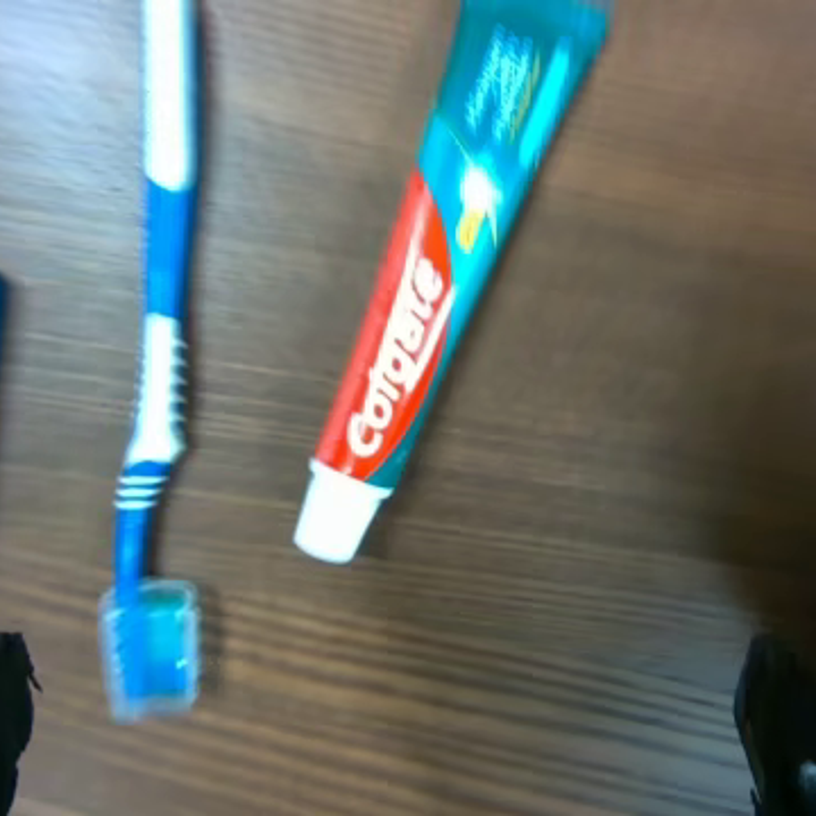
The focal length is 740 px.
Scanning the photo from right to left, which object comes up first: the blue-white toothbrush @ (148, 608) or the toothpaste tube @ (527, 41)?
1: the blue-white toothbrush 2: the toothpaste tube
Answer: 2
Nudging the blue-white toothbrush @ (148, 608) sideways with fingers on its left side in the camera's view: toward the gripper or away from the gripper?
1: away from the gripper 2: toward the gripper
Answer: 2
